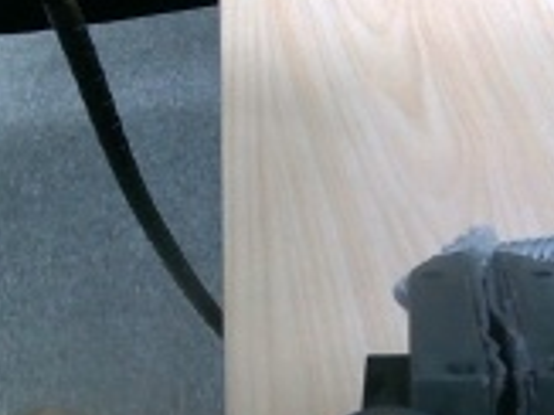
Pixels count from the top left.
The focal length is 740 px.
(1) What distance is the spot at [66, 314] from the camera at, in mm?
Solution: roughly 1108 millimeters
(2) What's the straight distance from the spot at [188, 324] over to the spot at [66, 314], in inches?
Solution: roughly 7.3 inches
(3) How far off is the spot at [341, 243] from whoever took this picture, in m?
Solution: roughly 0.232 meters
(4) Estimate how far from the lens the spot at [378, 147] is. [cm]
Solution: roughly 26.1 centimeters
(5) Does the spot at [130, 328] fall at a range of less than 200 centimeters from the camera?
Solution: yes
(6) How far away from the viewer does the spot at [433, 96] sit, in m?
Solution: roughly 0.277 meters
